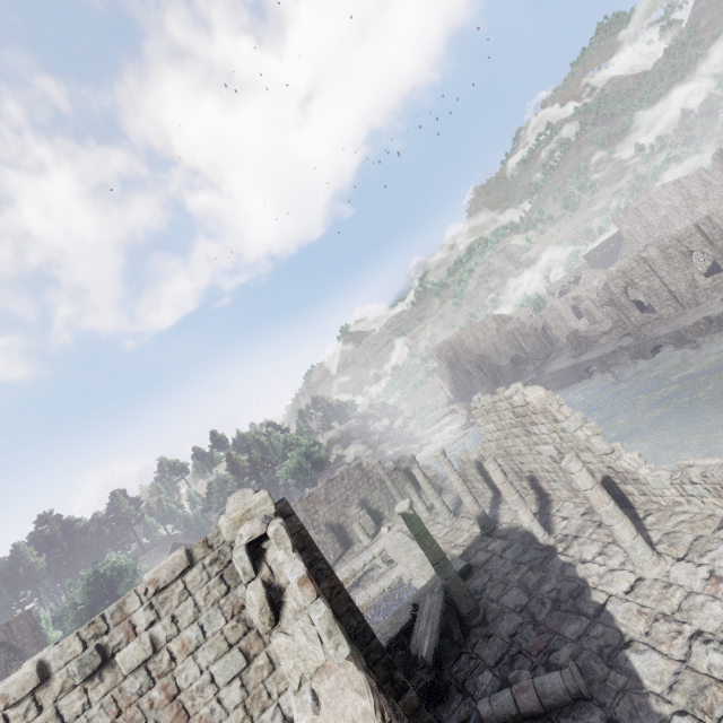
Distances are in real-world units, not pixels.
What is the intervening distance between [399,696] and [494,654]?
402 centimetres

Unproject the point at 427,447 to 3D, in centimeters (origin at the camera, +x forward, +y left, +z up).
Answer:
(6006, -1098, -1436)

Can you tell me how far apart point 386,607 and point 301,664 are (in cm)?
1427

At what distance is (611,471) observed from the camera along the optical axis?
38.5 feet

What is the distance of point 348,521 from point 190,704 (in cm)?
2070

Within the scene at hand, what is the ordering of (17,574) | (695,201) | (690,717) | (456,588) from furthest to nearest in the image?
(17,574), (695,201), (456,588), (690,717)

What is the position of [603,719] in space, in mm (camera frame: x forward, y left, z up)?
(6746, -4522, -6672)

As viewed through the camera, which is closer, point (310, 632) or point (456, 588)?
point (310, 632)

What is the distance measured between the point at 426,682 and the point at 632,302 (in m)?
42.5

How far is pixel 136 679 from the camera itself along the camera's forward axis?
642 cm

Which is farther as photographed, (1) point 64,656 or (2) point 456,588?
(2) point 456,588

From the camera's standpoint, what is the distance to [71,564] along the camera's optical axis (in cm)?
6550

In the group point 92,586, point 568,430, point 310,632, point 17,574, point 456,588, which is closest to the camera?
point 310,632

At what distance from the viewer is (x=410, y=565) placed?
16.6 metres

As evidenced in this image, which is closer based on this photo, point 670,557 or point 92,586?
point 670,557

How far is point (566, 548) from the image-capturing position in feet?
38.1

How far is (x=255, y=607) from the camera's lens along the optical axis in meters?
3.89

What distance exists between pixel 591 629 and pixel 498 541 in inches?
224

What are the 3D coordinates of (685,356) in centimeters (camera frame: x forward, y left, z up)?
(2889, -2587, 41)

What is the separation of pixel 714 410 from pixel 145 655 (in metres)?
27.6

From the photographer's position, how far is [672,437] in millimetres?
20406

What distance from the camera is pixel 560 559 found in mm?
11297

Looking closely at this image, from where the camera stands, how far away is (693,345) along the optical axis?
28.2 m
